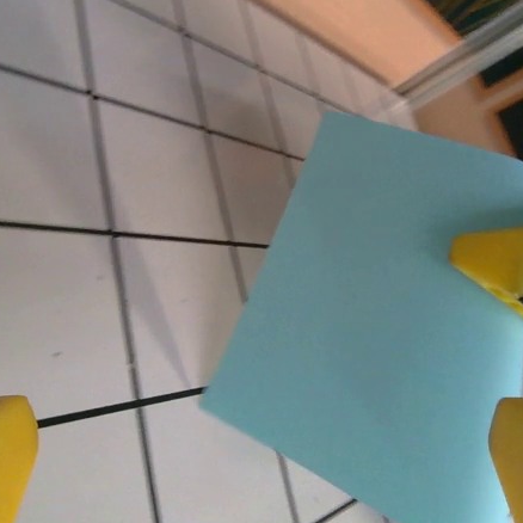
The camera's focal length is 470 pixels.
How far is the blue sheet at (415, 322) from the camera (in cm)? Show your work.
Real span ~ 18.5 cm
Edge pixels: (344, 489), (489, 152)
Span in pixels = sqrt((489 - 344)**2 + (489 - 152)**2) = 367 px
Depth = focal length * real span / span in pixels = 470 * 18.5 / 367 = 23.7 cm
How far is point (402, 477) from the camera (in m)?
0.215
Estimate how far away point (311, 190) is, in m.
0.271
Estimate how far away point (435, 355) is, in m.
0.224
